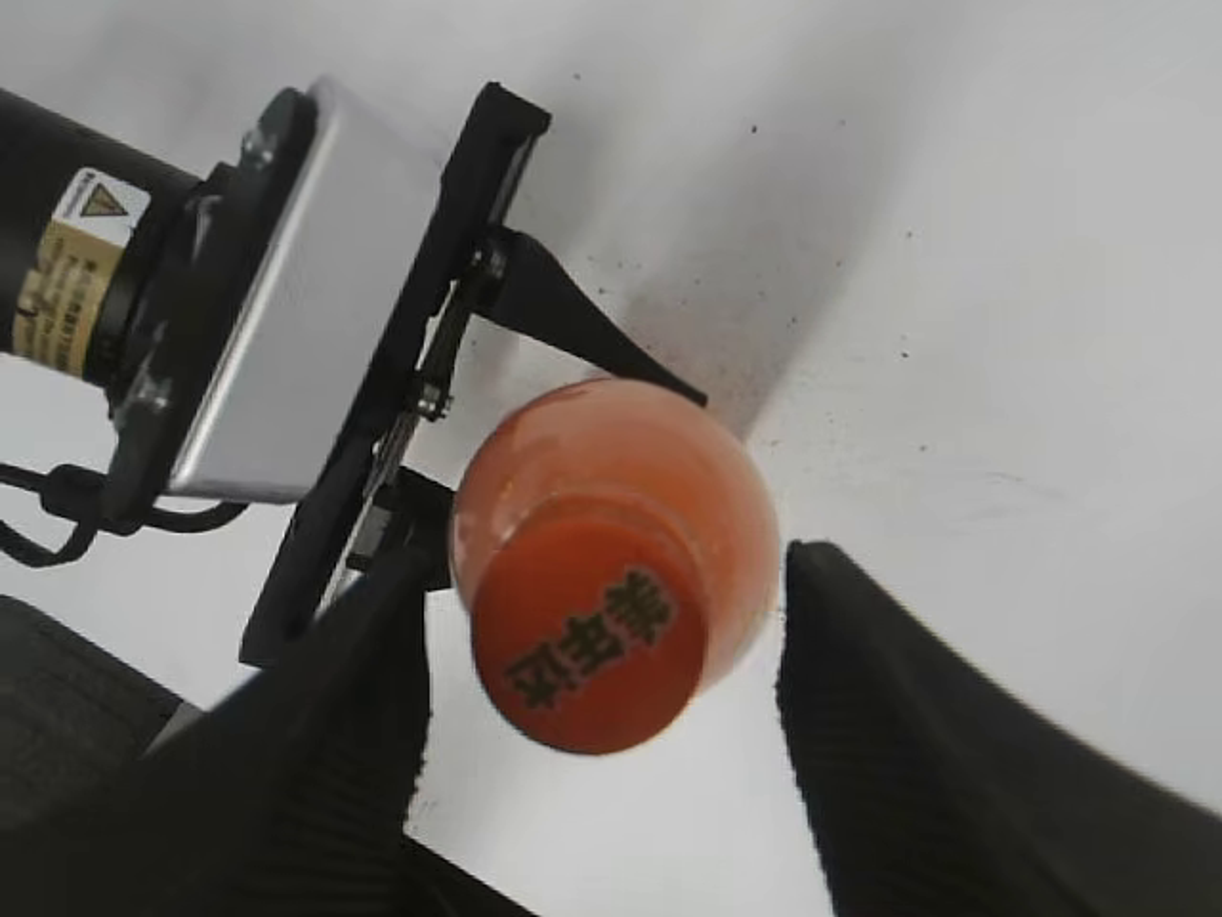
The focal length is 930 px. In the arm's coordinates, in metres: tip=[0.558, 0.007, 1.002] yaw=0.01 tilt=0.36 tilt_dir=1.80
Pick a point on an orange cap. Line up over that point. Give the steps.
Orange cap: at (587, 610)
Spot straight below the gripper: (606, 620)
Gap right in the image: about -0.001 m
Gap up in the image: about 0.003 m
Image right, in the arm's axes = (cos(yaw), sin(yaw)) = (cos(0.01), sin(0.01)) = (1.000, 0.010)
Image up, in the arm's axes = (-sin(yaw), cos(yaw)) = (-0.010, 1.000)
Move = gap right * image right + gap up * image up = -0.001 * (1.000, 0.010) + 0.003 * (-0.010, 1.000) = (-0.001, 0.003) m
New position = tip + move = (0.558, 0.007) + (-0.001, 0.003) = (0.557, 0.010) m
Distance to move = sqrt((-0.001)^2 + 0.003^2) = 0.003 m
Already lined up (within 0.02 m)? 0.003 < 0.02, so yes
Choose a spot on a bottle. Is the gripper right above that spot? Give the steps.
Bottle: at (617, 545)
Spot straight below the gripper: (606, 620)
Gap right in the image: about 0.002 m
Gap up in the image: about 0.011 m
Image right, in the arm's axes = (cos(yaw), sin(yaw)) = (cos(0.01), sin(0.01)) = (1.000, 0.010)
Image up, in the arm's axes = (-sin(yaw), cos(yaw)) = (-0.010, 1.000)
Move = gap right * image right + gap up * image up = 0.002 * (1.000, 0.010) + 0.011 * (-0.010, 1.000) = (0.002, 0.011) m
New position = tip + move = (0.558, 0.007) + (0.002, 0.011) = (0.560, 0.018) m
Distance to move = sqrt(0.002^2 + 0.011^2) = 0.011 m
Lined up (within 0.02 m)? 0.011 < 0.02, so yes
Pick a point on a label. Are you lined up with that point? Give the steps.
Label: at (96, 218)
Spot straight below the gripper: (606, 620)
Gap right in the image: about -0.113 m
Gap up in the image: about 0.063 m
Image right, in the arm's axes = (cos(yaw), sin(yaw)) = (cos(0.01), sin(0.01)) = (1.000, 0.010)
Image up, in the arm's axes = (-sin(yaw), cos(yaw)) = (-0.010, 1.000)
Move = gap right * image right + gap up * image up = -0.113 * (1.000, 0.010) + 0.063 * (-0.010, 1.000) = (-0.114, 0.062) m
New position = tip + move = (0.558, 0.007) + (-0.114, 0.062) = (0.444, 0.069) m
Distance to move = sqrt((-0.114)^2 + 0.062^2) = 0.130 m
Lined up (within 0.02 m)? 0.130 >= 0.02, so no
